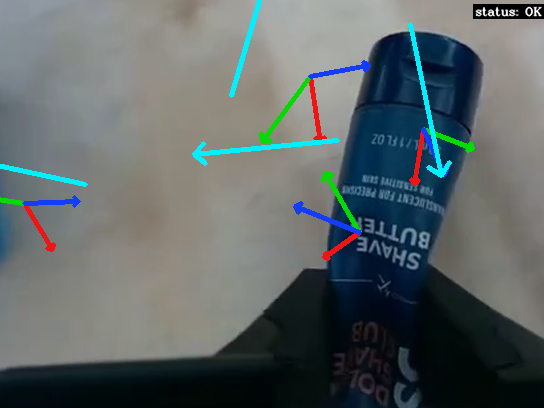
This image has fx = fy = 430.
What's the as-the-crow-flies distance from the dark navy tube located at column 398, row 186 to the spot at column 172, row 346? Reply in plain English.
Estimated: 6.4 cm.
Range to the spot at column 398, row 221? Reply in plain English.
8.0 cm.
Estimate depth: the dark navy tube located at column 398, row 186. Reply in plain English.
Approximately 8.0 cm.
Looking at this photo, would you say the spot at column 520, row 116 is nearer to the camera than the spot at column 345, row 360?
No.
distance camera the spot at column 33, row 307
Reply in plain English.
12.2 cm or so.
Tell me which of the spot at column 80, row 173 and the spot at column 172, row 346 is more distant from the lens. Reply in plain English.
I think the spot at column 80, row 173.
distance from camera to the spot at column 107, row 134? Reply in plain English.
Approximately 13.5 cm.
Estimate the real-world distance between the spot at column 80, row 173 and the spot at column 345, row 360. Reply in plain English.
9.4 cm
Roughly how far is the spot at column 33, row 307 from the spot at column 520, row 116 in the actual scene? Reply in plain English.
It comes to 13.7 cm.
